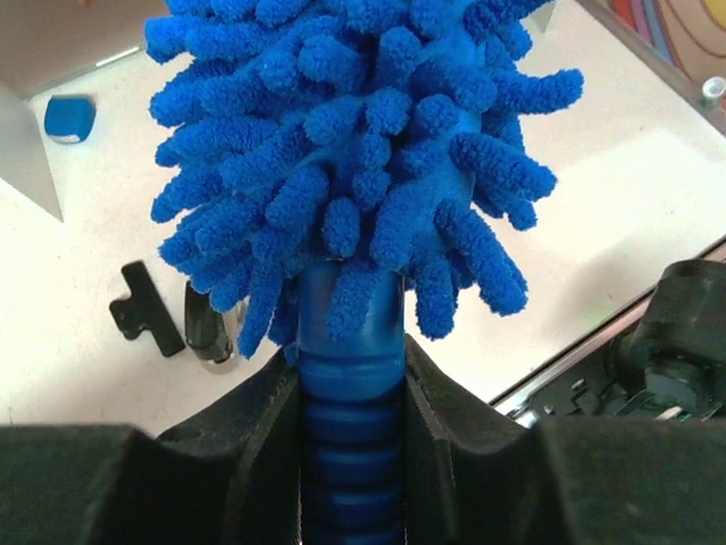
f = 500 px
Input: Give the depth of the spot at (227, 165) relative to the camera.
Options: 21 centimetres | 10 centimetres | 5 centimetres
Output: 10 centimetres
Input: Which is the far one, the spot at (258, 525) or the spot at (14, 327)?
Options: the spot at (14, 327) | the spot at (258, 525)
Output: the spot at (14, 327)
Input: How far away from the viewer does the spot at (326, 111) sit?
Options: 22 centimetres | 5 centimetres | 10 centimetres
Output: 10 centimetres
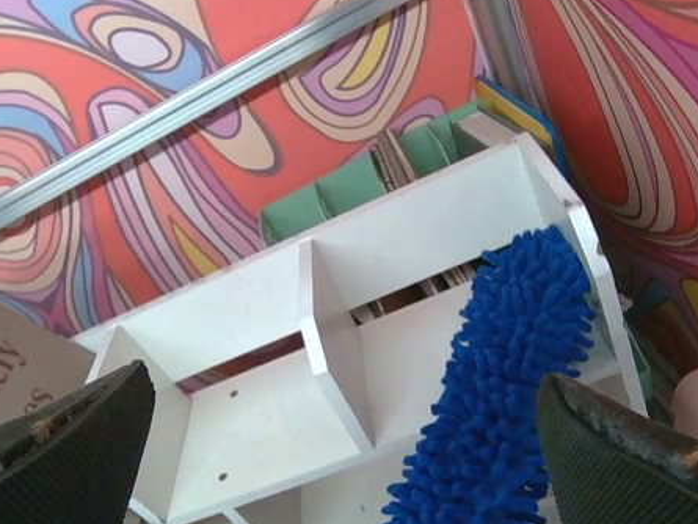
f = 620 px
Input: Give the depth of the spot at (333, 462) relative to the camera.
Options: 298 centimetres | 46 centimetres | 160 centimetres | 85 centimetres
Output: 46 centimetres
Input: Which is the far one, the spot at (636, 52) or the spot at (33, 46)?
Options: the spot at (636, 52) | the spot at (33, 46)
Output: the spot at (33, 46)
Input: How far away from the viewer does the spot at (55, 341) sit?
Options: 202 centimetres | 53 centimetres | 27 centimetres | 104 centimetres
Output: 53 centimetres
